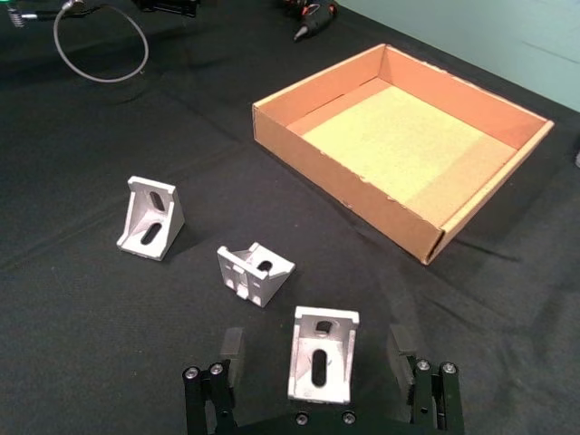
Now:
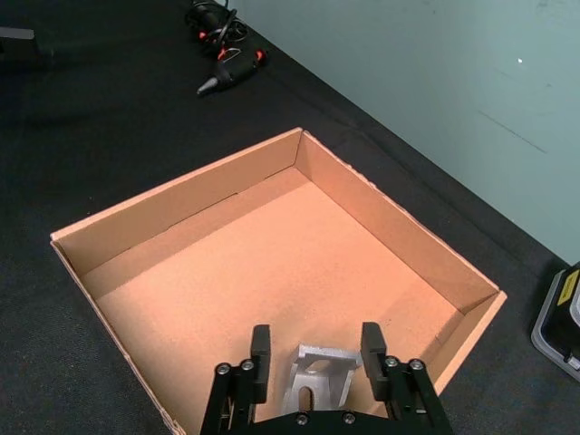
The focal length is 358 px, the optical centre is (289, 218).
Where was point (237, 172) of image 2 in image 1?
[345, 76]
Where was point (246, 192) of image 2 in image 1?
[350, 93]
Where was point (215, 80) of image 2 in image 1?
[305, 28]
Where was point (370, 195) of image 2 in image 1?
[442, 80]
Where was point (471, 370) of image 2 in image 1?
[532, 179]
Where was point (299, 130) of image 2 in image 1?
[383, 45]
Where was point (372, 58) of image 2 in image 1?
[411, 13]
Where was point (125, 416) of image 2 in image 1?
[317, 200]
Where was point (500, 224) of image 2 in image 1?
[543, 102]
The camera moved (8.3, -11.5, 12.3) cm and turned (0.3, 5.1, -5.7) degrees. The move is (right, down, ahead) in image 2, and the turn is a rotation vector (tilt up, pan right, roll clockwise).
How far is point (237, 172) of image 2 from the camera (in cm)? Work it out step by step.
In image 1: (345, 76)
Lens distortion: small
Corrected for the turn = (345, 76) rotated by (-0.3, -5.1, 5.7) degrees = (326, 84)
Parallax in x = 326 - 237 = 89 px
Pixels from centre = 326 - 289 = 37 px
Depth = (focal length * move right - pixels from centre * move ahead) / parallax = (358 * 8.3 - 37 * 12.3) / 89 = (2971.4 - 455.1) / 89 = 2516.3 / 89 = 28.3 cm
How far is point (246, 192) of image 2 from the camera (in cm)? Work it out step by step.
In image 1: (350, 93)
Lens distortion: small
Corrected for the turn = (350, 93) rotated by (-0.3, -5.1, 5.7) degrees = (329, 102)
Parallax in y = 102 - 192 = -90 px
Pixels from centre = 102 - 218 = -116 px
Depth = (focal length * move down - pixels from centre * move ahead) / parallax = (358 * (-11.5) - (-116) * 12.3) / (-90) = (-4117 - (-1426.8)) / (-90) = -2690.2 / (-90) = 29.9 cm
